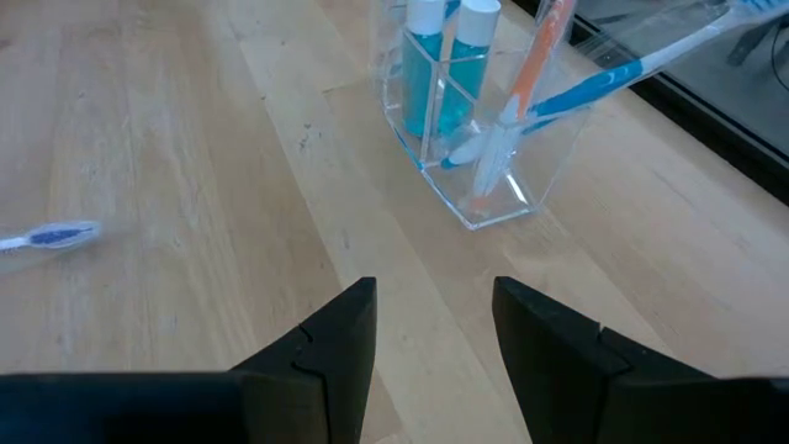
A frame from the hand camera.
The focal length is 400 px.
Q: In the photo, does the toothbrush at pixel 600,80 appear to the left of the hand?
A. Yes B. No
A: B.
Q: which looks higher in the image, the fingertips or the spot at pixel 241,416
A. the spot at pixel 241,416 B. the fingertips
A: B.
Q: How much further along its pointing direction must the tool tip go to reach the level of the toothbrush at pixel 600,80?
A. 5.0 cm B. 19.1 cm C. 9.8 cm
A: C.
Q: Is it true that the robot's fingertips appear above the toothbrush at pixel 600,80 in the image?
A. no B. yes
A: A.
